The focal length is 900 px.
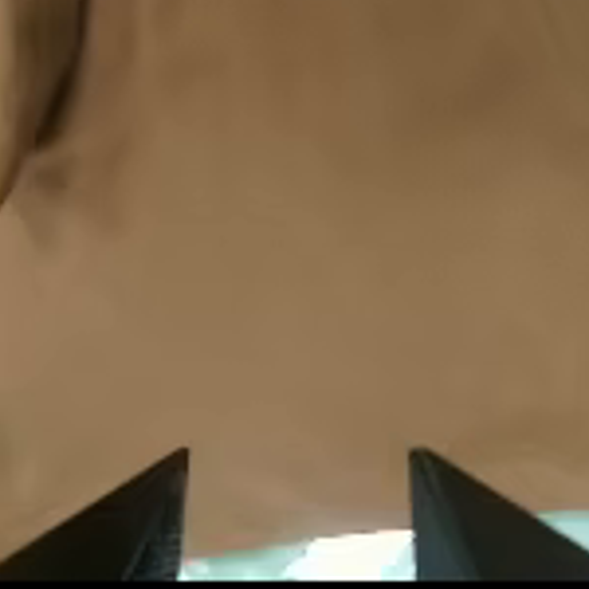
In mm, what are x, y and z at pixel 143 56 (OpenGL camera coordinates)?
(-48, 75, -284)

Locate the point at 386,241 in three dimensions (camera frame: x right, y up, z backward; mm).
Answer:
(26, 15, -256)

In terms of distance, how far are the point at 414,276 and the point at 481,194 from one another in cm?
3.3

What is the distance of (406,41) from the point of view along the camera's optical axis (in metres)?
0.230

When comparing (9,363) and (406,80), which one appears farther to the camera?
(9,363)

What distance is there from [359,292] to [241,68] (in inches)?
2.93

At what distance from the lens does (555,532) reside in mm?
149

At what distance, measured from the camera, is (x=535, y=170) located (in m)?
0.222

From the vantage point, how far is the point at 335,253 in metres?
0.268

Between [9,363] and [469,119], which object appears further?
[9,363]

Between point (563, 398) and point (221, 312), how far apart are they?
11.5cm

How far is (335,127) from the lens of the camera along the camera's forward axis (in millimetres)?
252

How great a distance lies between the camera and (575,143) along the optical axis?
8.41 inches

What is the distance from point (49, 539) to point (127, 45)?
0.607 ft

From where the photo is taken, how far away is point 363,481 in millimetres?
294

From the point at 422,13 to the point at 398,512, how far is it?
15.6 cm

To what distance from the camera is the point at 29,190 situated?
33.9 cm

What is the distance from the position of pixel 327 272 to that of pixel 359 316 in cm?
1.6

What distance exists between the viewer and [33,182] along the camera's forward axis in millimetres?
336

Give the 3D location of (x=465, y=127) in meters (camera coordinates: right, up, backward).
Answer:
(0.043, 0.042, -0.229)
